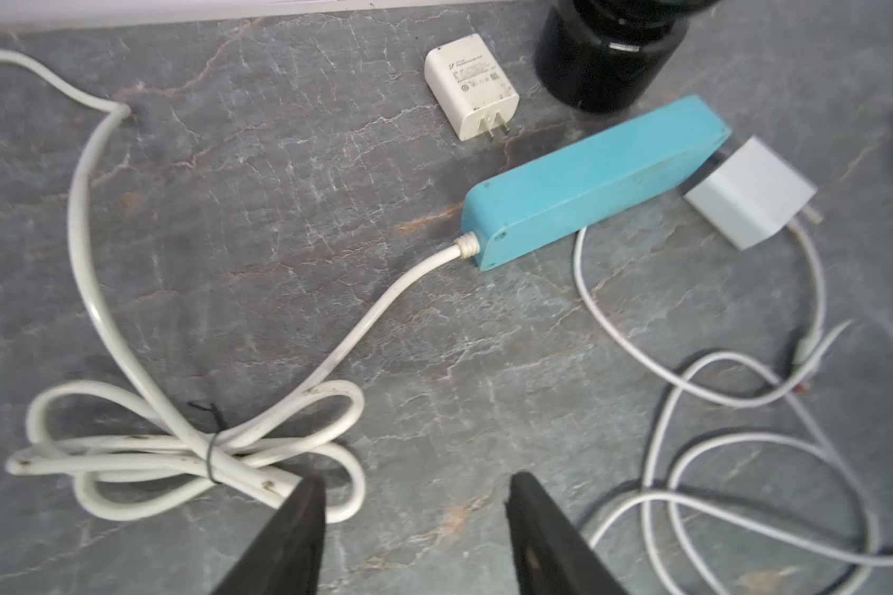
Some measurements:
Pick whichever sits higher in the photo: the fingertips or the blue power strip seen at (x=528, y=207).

The blue power strip seen at (x=528, y=207).

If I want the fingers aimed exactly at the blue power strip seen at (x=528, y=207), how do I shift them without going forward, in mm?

right 63 and up 40

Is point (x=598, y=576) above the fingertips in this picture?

No.

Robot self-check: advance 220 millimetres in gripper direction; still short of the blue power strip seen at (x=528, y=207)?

No.

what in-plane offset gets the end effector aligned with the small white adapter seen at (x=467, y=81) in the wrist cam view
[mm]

right 41 and up 98

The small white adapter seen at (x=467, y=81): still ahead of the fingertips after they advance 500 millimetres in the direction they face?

No.

